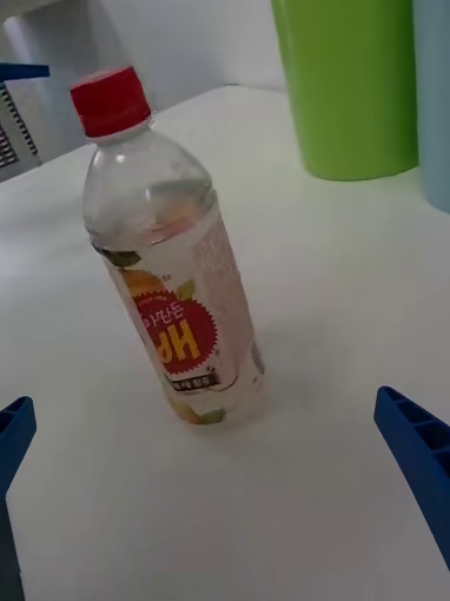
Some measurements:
- Which one's nearer, the surface at [415, 449] or the surface at [258, 592]?
- the surface at [415, 449]
- Can you see the bottle?
- yes
